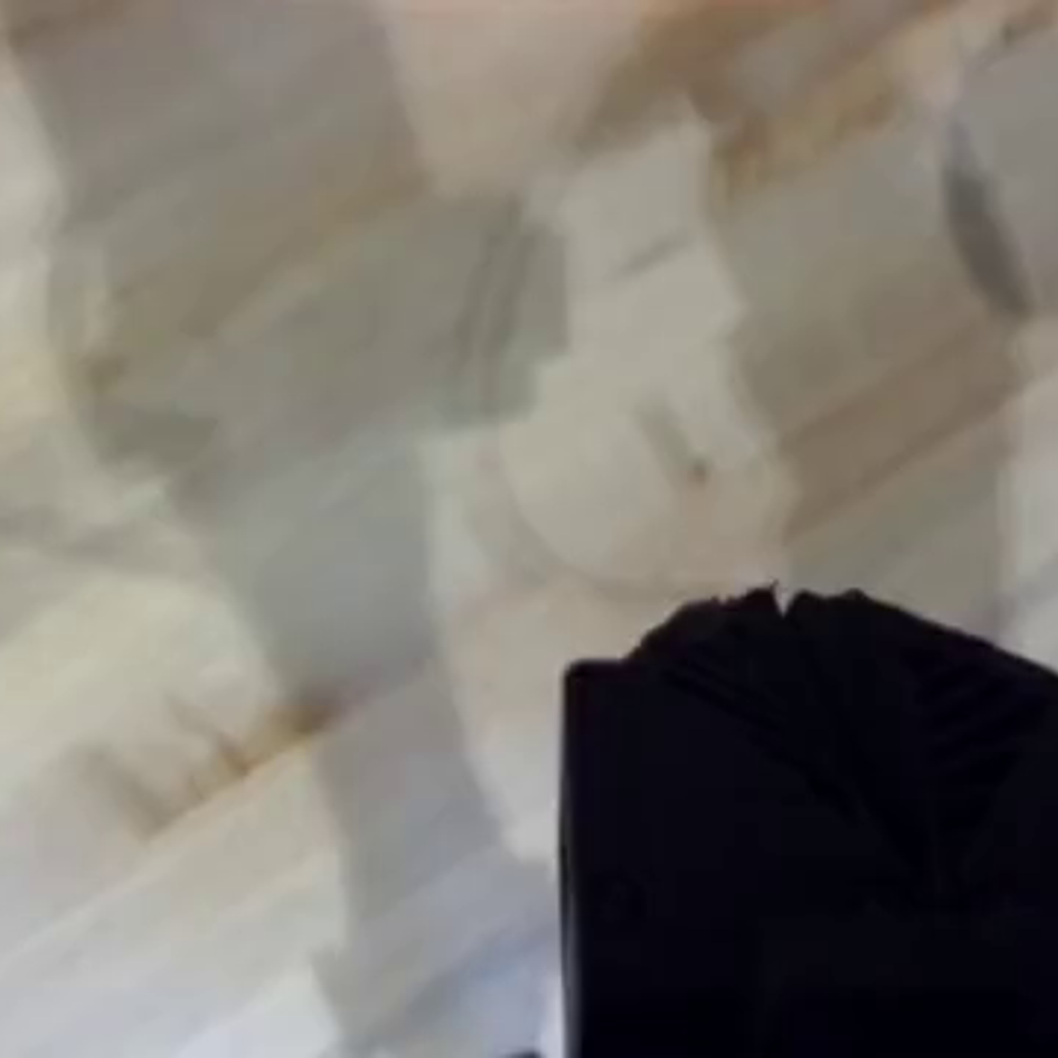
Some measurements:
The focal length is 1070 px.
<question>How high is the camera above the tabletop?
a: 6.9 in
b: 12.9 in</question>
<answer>b</answer>
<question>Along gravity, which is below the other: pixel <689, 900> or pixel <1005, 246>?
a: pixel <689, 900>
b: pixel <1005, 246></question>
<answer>b</answer>
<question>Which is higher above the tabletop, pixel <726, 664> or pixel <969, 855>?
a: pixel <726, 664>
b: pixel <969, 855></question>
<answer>b</answer>
